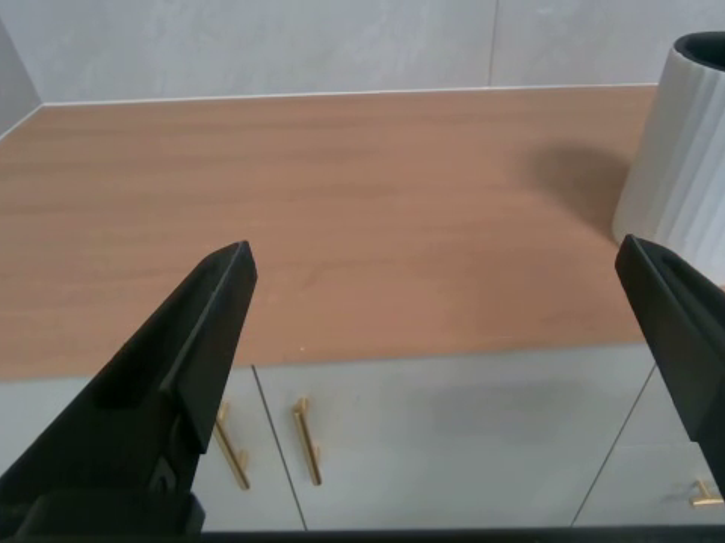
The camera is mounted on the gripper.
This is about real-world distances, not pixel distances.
(1) How far are pixel (493, 199) and pixel (591, 174) from each other?
Solution: approx 15.7 centimetres
(2) Ranking pixel (86, 311) and pixel (222, 32) by distance from the camera, which comes out farther?
Solution: pixel (222, 32)
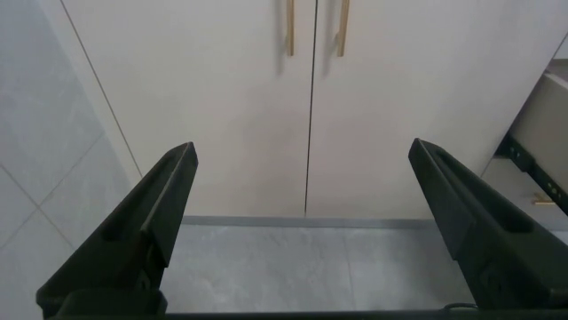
(3) How far are the closed cabinet doors @ (222, 107) and pixel (367, 240) from each other?
Solution: approx 60.9 centimetres
(4) Ranking pixel (56, 45) and pixel (206, 204) by distance from the camera, which comes out farther?
Solution: pixel (206, 204)
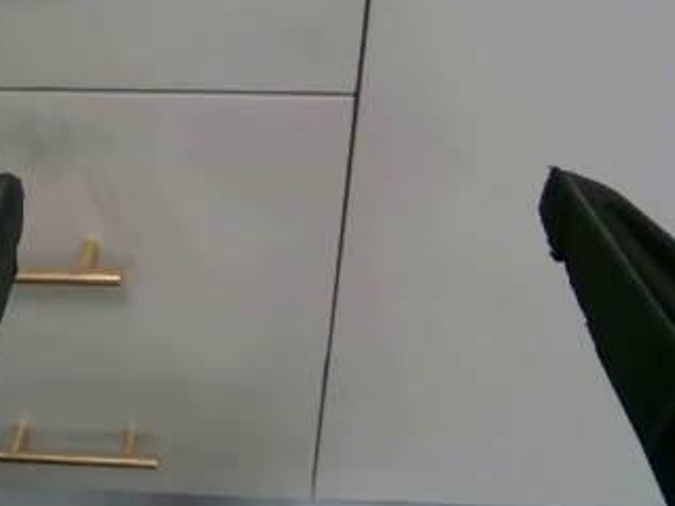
(5) How far are the drawer fronts @ (172, 208) and pixel (22, 115) from each other?
Solution: approx 10.0 centimetres
(6) Ranking the drawer fronts @ (172, 208) and pixel (341, 454) by distance from the camera, which comes out farther?
Solution: pixel (341, 454)
